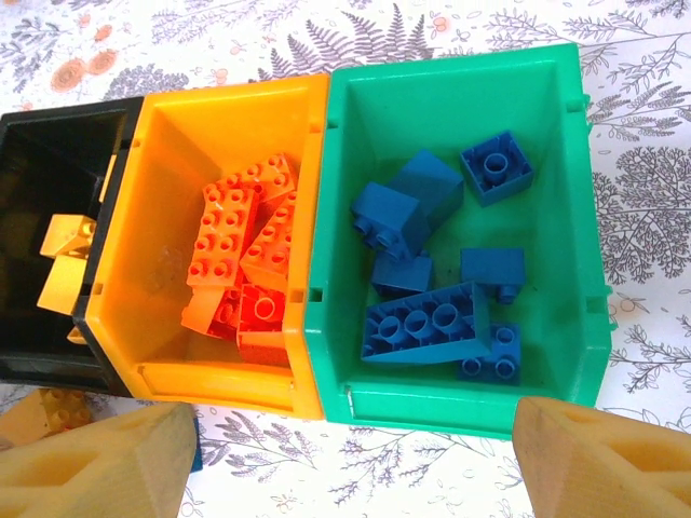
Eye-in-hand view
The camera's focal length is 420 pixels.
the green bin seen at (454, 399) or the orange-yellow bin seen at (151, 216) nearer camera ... the green bin
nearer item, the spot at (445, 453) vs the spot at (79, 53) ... the spot at (445, 453)
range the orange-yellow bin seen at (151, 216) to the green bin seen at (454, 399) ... 19.7 cm
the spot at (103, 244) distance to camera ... 23.1 cm
